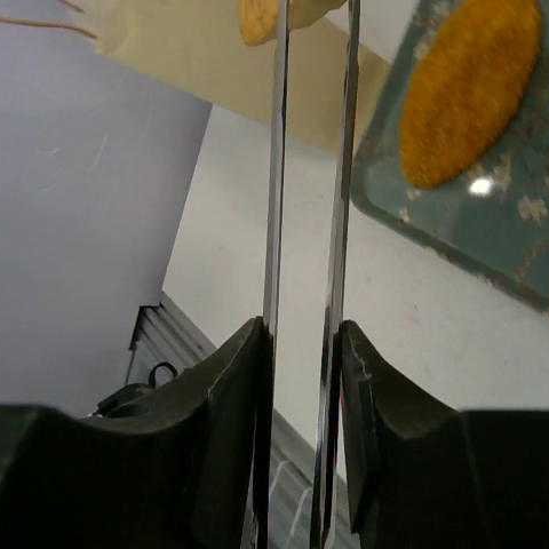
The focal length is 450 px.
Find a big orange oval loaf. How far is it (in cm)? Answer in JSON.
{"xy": [472, 74], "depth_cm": 33.9}
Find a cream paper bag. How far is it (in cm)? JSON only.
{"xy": [185, 42], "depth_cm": 36.2}
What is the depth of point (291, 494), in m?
0.532
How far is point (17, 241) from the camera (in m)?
0.696
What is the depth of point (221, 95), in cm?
40.6
